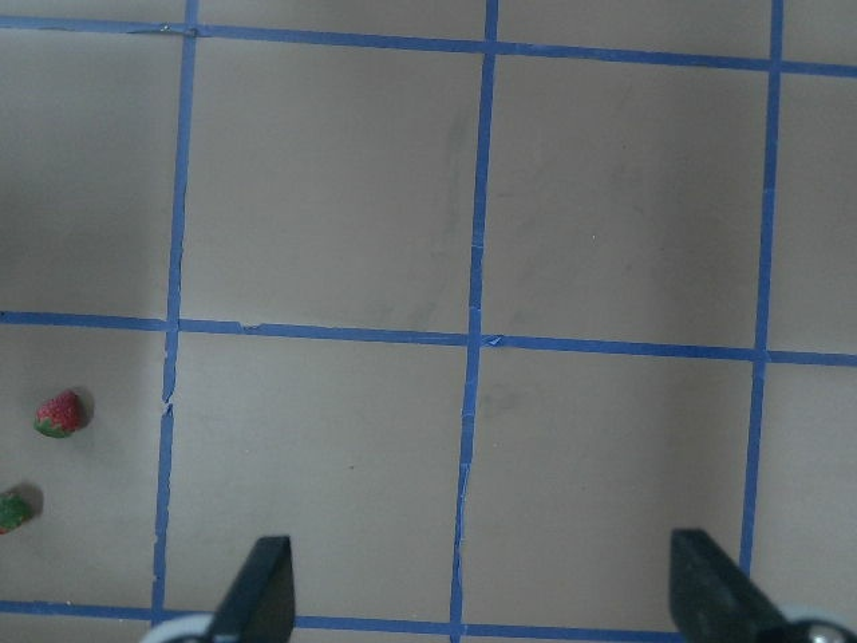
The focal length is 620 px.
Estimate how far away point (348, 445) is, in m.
0.506
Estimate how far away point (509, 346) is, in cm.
50.7
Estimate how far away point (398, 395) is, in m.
0.506
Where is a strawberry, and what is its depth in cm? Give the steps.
Location: (60, 414)
Edge pixels: (49, 400), (70, 434)
Size in the image = √((70 − 49)² + (434 − 400)²) = 40 px
True size ≈ 3.1 cm
Depth = focal length × true size ÷ size in the image = 620 × 3.1 ÷ 40 = 48.0 cm
